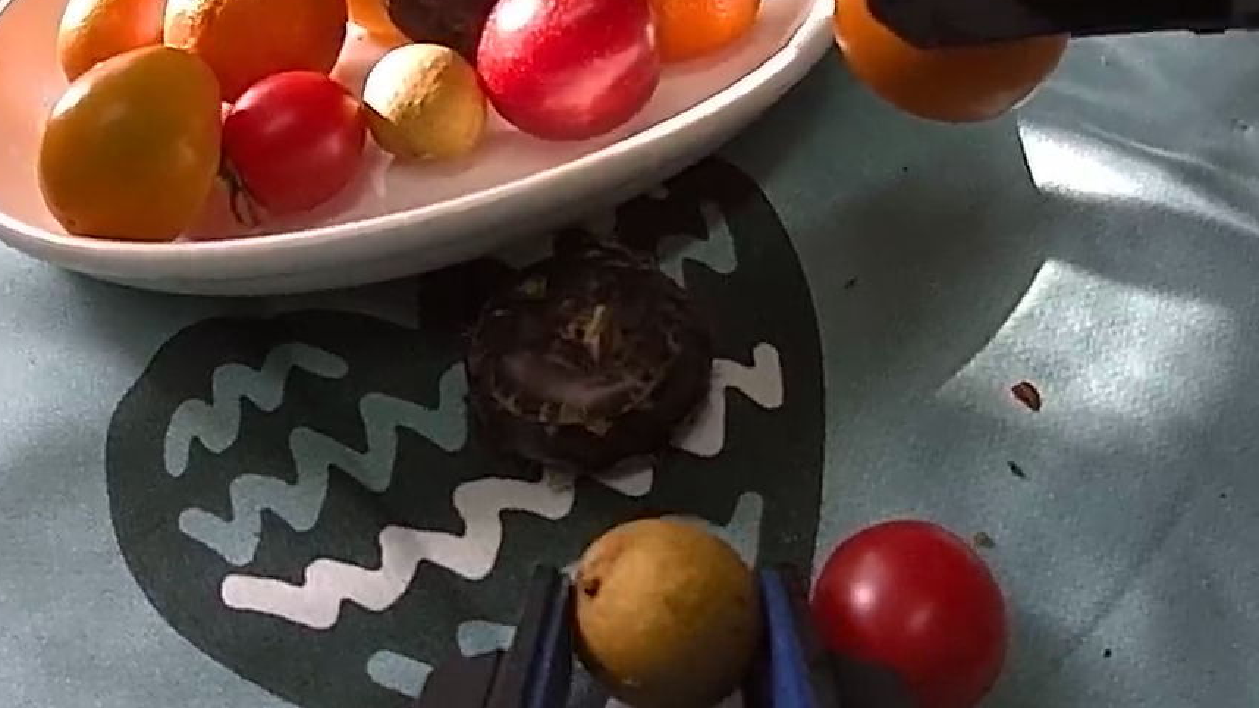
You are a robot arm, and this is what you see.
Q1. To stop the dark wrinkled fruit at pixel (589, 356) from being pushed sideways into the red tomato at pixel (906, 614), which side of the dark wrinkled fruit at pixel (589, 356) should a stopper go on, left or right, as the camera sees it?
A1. Right.

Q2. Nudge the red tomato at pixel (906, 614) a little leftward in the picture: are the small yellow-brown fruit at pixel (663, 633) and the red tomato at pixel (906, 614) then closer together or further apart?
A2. Closer together.

